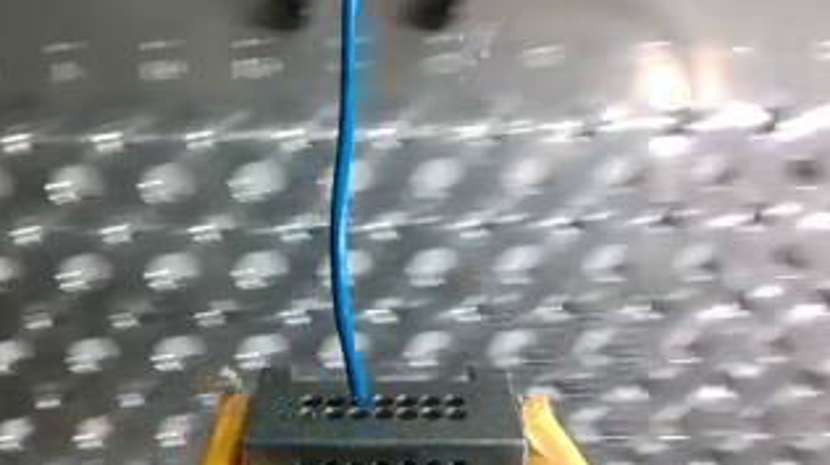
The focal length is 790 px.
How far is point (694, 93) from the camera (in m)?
0.167
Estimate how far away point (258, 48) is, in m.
0.165
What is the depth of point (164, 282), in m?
0.181
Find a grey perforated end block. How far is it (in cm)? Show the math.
Location: (437, 434)
Endpoints: (245, 429), (521, 429)
Apparent size = 521 - 245 = 276 px
Physical size ≈ 4.0 cm
Depth = focal length × physical size / apparent size = 790 × 4.0 / 276 = 11.4 cm
